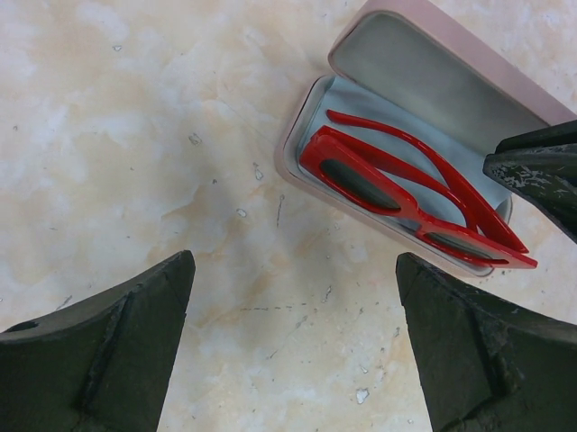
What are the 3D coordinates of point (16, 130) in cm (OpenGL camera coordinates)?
(-13.2, 4.1, -16.7)

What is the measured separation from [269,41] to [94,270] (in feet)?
0.530

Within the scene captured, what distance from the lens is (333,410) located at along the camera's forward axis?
0.663 feet

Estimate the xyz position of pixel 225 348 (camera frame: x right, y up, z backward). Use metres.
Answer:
(-0.036, -0.071, -0.187)

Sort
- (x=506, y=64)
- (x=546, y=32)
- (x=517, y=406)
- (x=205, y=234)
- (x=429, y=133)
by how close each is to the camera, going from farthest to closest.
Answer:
(x=546, y=32), (x=429, y=133), (x=205, y=234), (x=506, y=64), (x=517, y=406)

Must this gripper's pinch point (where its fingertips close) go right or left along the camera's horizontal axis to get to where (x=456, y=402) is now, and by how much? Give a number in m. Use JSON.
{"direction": "right", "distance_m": 0.043}

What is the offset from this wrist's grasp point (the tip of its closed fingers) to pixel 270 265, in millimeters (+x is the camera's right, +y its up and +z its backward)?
(-13, -8, -50)

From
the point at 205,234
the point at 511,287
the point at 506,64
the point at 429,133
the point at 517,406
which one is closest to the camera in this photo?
the point at 517,406

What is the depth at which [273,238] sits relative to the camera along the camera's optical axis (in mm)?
201

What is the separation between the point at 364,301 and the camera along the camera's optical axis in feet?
0.705

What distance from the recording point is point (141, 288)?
103 millimetres

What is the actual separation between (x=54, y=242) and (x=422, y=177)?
192 mm

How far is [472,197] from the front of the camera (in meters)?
0.202

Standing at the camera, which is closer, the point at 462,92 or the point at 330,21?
the point at 462,92

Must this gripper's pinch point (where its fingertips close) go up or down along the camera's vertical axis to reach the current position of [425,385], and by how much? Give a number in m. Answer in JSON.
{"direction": "down", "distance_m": 0.038}

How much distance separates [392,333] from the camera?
0.219 m

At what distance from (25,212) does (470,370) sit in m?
0.192

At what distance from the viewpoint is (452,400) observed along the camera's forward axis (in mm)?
97

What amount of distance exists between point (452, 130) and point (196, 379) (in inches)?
7.87

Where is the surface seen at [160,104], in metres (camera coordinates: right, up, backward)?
(-0.071, 0.060, -0.189)

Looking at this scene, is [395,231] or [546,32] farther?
[546,32]

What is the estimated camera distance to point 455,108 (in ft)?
0.615

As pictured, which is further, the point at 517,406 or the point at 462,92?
the point at 462,92

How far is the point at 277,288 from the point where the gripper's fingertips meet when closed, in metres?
0.055

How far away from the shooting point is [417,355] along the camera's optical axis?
0.125 meters

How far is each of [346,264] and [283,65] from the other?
0.127 m

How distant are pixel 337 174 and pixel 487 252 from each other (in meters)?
0.097
